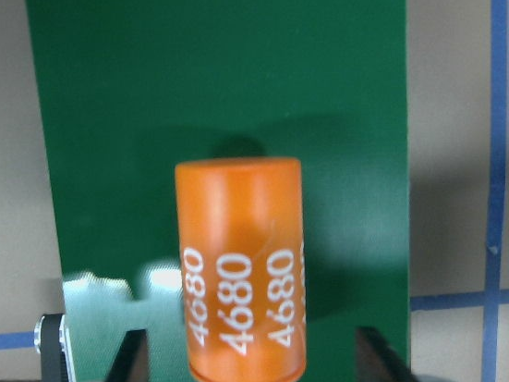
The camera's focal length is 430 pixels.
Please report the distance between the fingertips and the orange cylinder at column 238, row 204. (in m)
0.058 metres.

